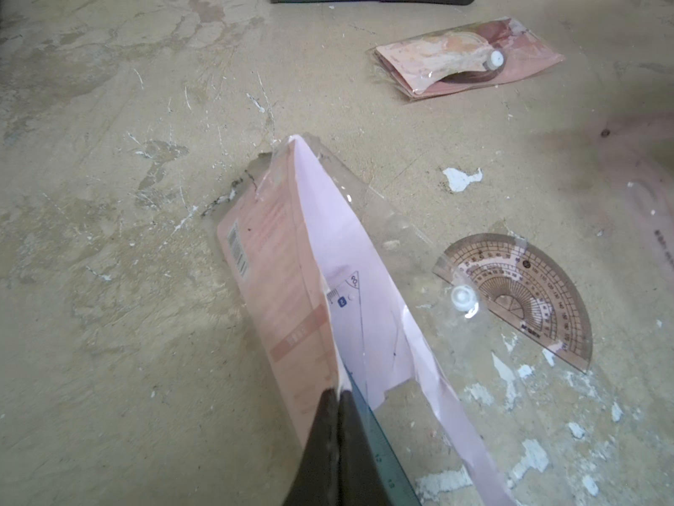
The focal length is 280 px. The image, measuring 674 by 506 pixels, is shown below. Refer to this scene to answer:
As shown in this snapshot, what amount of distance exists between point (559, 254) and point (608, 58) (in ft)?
0.773

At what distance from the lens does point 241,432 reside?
14.4 cm

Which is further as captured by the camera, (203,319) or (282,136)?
(282,136)

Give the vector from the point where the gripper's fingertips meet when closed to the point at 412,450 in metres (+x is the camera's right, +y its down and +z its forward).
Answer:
(0.037, 0.044, 0.048)

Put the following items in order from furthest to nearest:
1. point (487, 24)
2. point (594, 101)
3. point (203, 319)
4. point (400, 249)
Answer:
point (487, 24), point (594, 101), point (400, 249), point (203, 319)

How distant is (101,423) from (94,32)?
0.319 metres

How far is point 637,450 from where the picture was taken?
0.147 m

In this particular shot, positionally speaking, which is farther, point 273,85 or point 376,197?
point 273,85

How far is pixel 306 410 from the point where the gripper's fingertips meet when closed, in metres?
0.041

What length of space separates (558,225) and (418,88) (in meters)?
0.144

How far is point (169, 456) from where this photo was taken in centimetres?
13.9

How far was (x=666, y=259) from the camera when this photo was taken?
7.50 inches

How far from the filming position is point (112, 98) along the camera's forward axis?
231mm

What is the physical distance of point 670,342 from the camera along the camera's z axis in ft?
0.555

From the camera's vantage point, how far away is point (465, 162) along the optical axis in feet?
0.714

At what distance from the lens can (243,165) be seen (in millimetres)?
208

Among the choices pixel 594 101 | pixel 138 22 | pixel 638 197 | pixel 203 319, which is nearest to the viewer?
pixel 203 319

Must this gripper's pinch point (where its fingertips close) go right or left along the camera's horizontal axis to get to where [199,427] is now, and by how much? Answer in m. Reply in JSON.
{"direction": "left", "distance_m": 0.070}

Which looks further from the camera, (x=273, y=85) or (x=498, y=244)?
(x=273, y=85)

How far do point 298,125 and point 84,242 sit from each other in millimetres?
163

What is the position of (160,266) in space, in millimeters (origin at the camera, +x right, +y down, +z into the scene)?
(-108, 7, 175)

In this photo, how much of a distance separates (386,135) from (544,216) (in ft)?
0.423

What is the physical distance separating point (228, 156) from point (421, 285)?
16.3cm

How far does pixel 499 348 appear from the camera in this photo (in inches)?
6.46

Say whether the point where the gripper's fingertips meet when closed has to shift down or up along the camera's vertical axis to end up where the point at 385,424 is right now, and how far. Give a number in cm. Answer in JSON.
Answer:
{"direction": "down", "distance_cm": 3.4}

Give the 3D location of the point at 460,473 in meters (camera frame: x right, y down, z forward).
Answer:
(0.061, 0.102, 0.140)

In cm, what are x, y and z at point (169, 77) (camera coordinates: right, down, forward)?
(-14.5, -14.2, 24.4)
